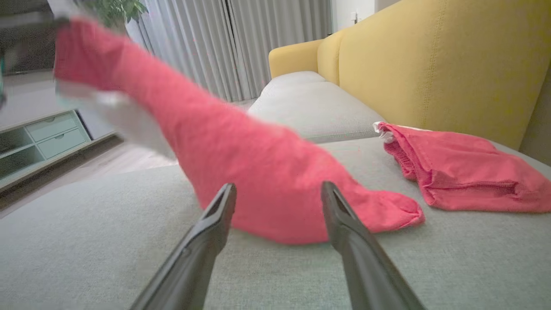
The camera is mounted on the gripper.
> Is the spot at pixel (239, 86) out past 550 centimetres from the camera? Return a boolean.
False
> Could you estimate how far the spot at pixel (353, 257) is from the camera?
Around 6.9 centimetres
> Please tell me the depth of the spot at pixel (494, 193) as seen from the camera.
Around 21.8 centimetres
> What's the camera depth reading for the spot at pixel (313, 223)?
Around 20.8 centimetres
> Tell me how far into the scene the spot at pixel (494, 29) sits, measured from the camera.
Around 41.6 centimetres
> Of the spot at pixel (215, 239) and the spot at pixel (121, 191), which one is farther from the camera?
The spot at pixel (121, 191)
